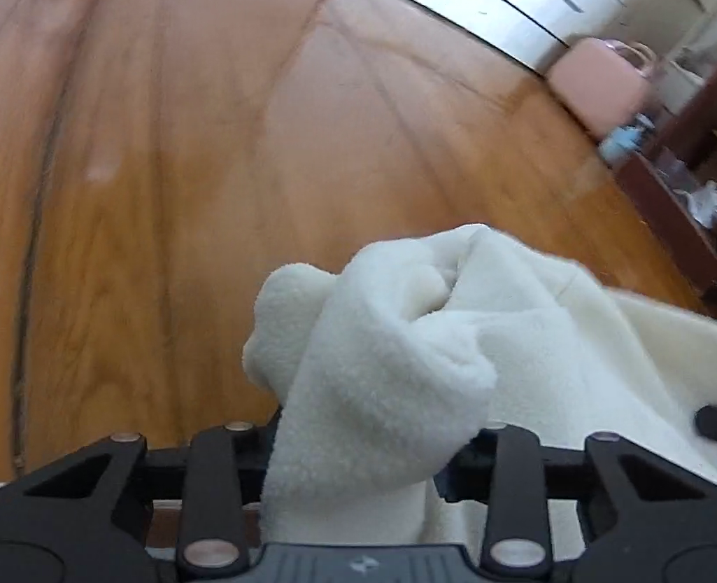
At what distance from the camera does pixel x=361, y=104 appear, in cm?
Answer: Pixel x=361, y=104 sits about 51.1 cm away.
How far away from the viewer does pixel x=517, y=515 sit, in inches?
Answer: The depth is 2.8 in.
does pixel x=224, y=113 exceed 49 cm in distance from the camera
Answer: No.
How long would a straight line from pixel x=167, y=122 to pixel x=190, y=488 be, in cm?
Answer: Straight line: 29.9 cm.
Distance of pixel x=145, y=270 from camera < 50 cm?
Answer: Yes.
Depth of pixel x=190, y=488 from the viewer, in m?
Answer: Approximately 0.079 m.
